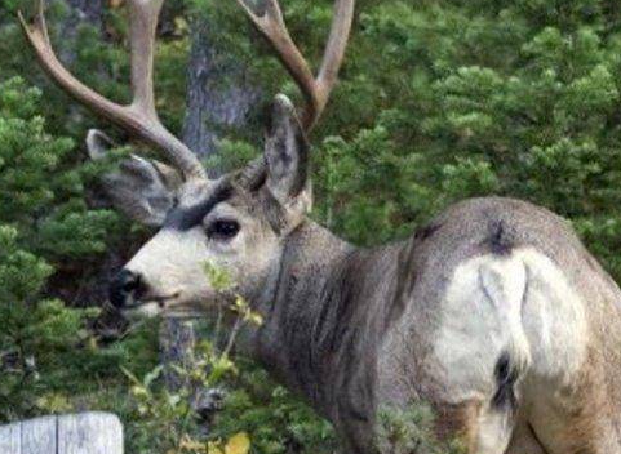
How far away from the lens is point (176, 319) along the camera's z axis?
20512 millimetres

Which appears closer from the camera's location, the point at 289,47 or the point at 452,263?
the point at 452,263

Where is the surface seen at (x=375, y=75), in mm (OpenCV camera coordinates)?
(295, -694, 23086)

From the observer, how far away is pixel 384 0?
2439cm

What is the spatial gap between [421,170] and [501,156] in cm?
34

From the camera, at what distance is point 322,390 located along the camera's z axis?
60.2ft

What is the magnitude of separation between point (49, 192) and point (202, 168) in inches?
30.1

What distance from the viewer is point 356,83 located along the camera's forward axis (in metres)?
22.9

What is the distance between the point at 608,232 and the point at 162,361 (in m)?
3.64

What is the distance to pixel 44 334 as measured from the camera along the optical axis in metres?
18.7

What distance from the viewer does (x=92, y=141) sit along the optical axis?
20642 millimetres

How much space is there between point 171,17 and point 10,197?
1390cm

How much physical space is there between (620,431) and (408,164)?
4.08 m

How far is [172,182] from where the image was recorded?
779 inches

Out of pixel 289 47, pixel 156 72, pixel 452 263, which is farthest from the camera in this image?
pixel 156 72

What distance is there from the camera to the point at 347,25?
1962cm

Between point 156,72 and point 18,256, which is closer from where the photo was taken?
point 18,256

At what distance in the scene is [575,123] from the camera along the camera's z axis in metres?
20.2

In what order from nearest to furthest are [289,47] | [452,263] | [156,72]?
[452,263]
[289,47]
[156,72]

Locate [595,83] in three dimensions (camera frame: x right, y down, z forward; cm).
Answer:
(110, -56, 1954)

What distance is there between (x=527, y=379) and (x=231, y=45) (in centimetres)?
794

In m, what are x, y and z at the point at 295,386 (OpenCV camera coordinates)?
(-0.06, 0.59, 18.78)

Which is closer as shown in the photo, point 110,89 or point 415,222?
point 415,222
